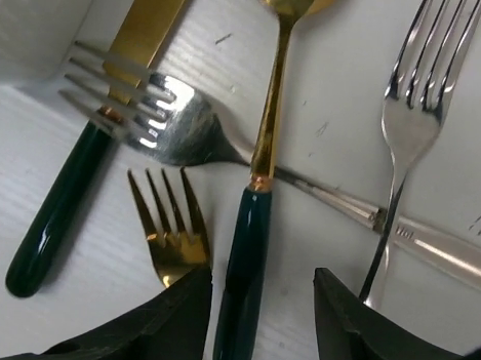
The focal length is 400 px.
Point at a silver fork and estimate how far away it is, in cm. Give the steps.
Location: (414, 114)
Opposite edges: (382, 128), (432, 145)
Span in the image = √((432 − 382)² + (145 − 128)²) = 53 px
True span ≈ 1.9 cm
Depth = focal length × true span / span in the image = 400 × 1.9 / 53 = 14.3 cm
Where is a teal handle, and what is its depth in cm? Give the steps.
Location: (54, 217)
Opposite edges: (43, 204), (73, 219)
Span in the image = √((73 − 43)² + (219 − 204)²) = 34 px
True span ≈ 1.2 cm
Depth = focal length × true span / span in the image = 400 × 1.2 / 34 = 14.1 cm
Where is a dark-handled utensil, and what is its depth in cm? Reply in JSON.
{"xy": [159, 2], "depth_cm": 13.3}
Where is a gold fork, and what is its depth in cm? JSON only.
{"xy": [177, 252], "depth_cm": 15.7}
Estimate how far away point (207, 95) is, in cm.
14.2
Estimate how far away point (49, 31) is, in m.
0.121
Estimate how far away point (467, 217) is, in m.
0.153
